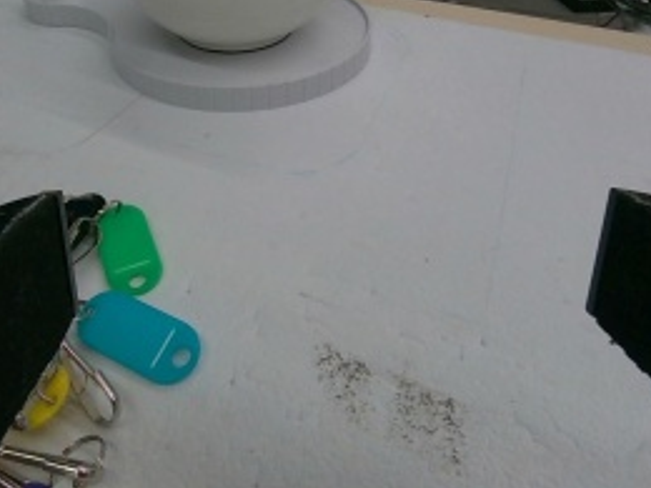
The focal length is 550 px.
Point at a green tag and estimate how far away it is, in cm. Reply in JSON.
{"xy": [131, 259], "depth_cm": 21.1}
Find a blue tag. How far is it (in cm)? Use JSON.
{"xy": [126, 331], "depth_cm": 18.5}
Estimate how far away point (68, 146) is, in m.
0.277
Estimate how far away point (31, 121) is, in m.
0.294
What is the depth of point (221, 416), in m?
0.170
